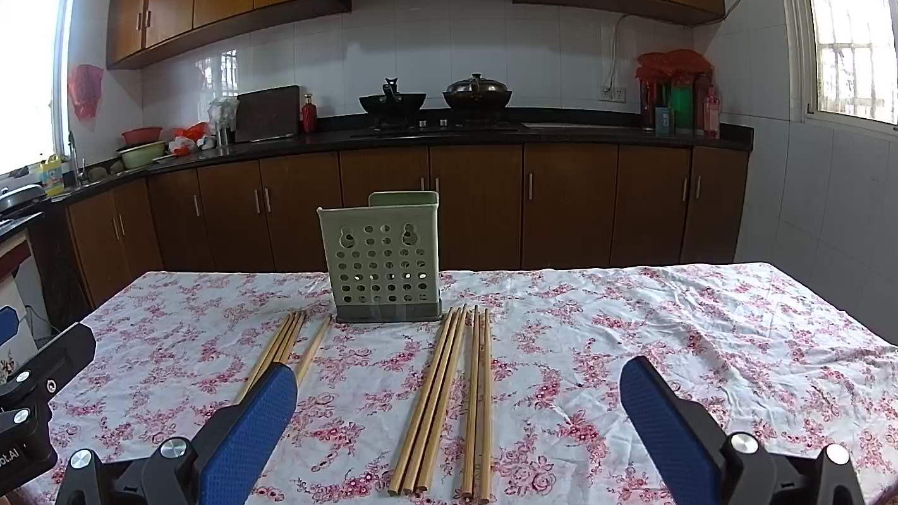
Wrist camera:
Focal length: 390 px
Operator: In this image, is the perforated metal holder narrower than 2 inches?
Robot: No
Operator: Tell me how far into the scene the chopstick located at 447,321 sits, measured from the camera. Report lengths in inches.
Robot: 16.8
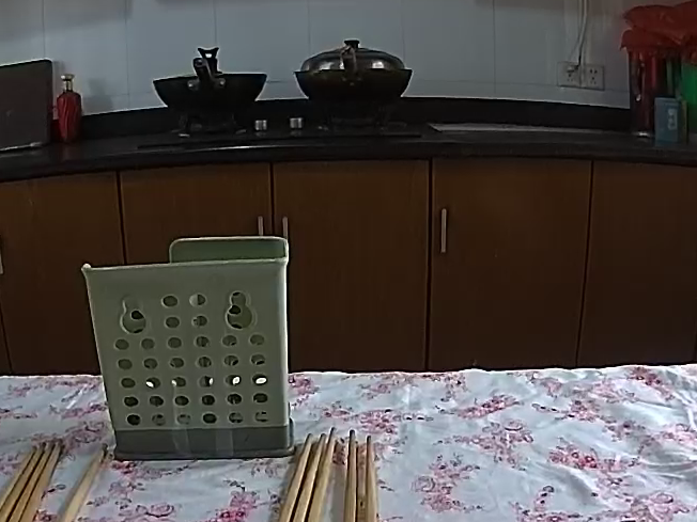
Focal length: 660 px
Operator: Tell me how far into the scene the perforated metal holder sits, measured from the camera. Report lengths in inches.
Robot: 15.9
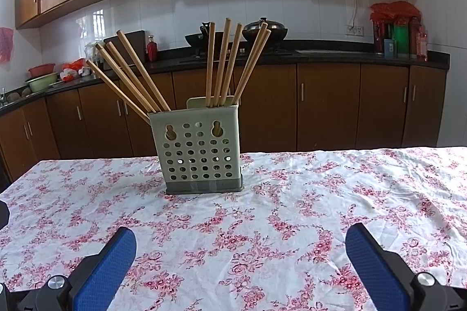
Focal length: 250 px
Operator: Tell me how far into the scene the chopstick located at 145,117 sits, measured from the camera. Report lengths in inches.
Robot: 13.6
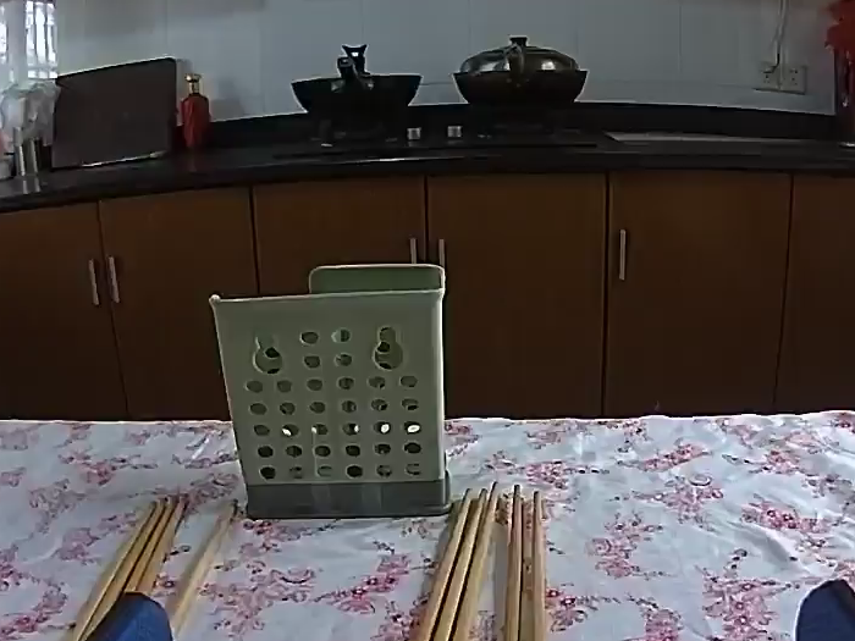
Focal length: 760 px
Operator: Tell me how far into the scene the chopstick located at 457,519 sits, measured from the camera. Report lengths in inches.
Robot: 16.7
